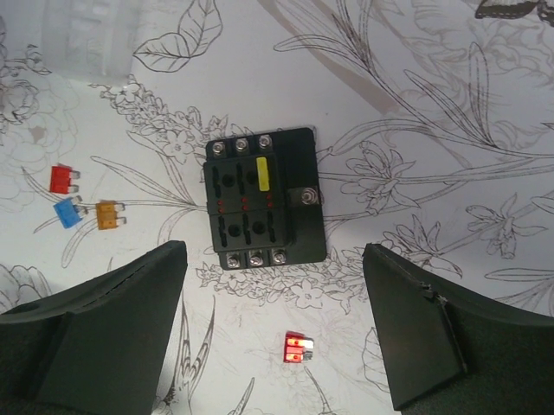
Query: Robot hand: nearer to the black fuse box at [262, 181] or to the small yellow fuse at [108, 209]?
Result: The black fuse box
